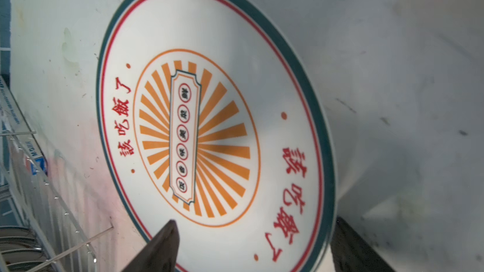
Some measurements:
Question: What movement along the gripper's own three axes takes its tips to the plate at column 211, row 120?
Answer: Left: 0.9 inches / up: 1.3 inches / forward: 1.6 inches

